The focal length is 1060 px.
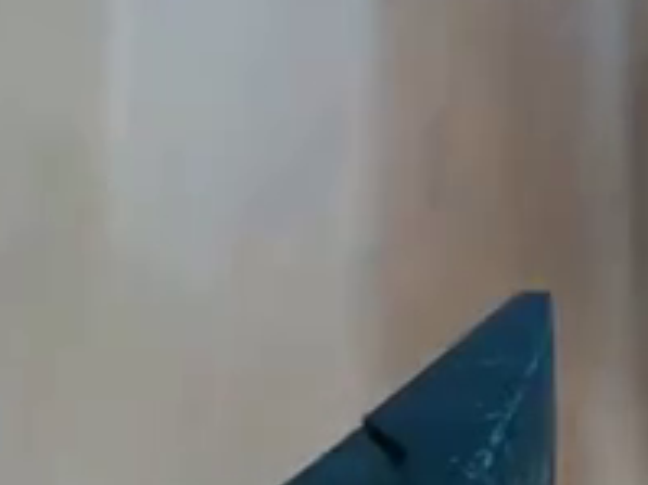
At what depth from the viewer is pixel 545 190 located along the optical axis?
0.18 meters

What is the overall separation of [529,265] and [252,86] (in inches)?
2.19

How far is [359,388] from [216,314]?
26 mm

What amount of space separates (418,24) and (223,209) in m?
0.04

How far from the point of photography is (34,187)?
190 mm

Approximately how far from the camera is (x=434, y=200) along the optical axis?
18.0cm

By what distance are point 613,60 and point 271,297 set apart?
0.231 feet

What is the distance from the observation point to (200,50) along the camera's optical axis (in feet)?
0.62

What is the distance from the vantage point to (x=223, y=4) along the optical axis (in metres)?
0.19

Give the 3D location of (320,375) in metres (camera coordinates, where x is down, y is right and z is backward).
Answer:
(0.022, 0.000, -0.182)

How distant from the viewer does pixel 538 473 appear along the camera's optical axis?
85 millimetres

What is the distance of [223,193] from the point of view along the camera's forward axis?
0.609ft

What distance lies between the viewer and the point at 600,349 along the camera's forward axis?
0.17 m

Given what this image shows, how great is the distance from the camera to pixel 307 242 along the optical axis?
0.18 metres

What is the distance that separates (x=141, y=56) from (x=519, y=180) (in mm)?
67

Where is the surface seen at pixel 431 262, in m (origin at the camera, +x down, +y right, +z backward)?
(0.003, 0.018, -0.180)

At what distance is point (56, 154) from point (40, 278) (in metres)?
0.02

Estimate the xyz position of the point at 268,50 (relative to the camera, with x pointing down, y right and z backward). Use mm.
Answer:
(-33, -9, -186)
